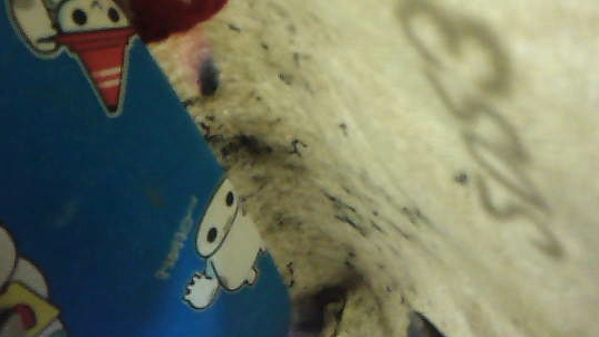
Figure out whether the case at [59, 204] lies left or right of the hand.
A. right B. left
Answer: B.
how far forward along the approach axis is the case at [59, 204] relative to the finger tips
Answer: 0.011 m
